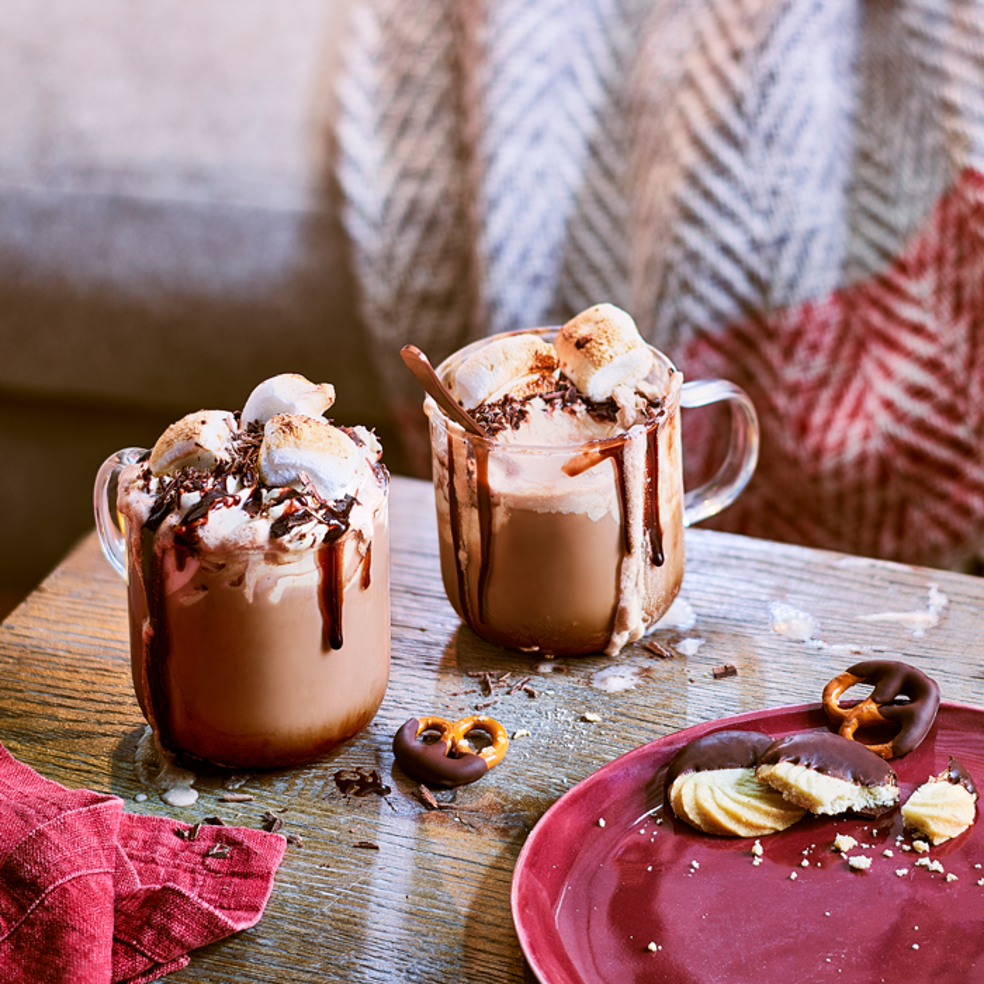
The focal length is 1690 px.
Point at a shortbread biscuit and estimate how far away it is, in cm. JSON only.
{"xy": [726, 787], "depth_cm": 55.2}
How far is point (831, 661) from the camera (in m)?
0.638
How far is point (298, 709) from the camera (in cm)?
56.1
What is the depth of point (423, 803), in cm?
57.2
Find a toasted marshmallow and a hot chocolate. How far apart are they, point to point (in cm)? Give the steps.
Toasted marshmallow: at (309, 456), depth ≈ 53.6 cm
Hot chocolate: at (259, 578), depth ≈ 53.4 cm
Offset in the image plane ≈ 4.2 cm
Depth offset = 53.6 - 53.4 = 0.2 cm
Total distance = sqrt(offset in the image plane^2 + depth offset^2) = sqrt(4.2^2 + 0.2^2) = 4.2 cm
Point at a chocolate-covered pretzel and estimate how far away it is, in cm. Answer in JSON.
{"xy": [886, 703], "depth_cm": 59.0}
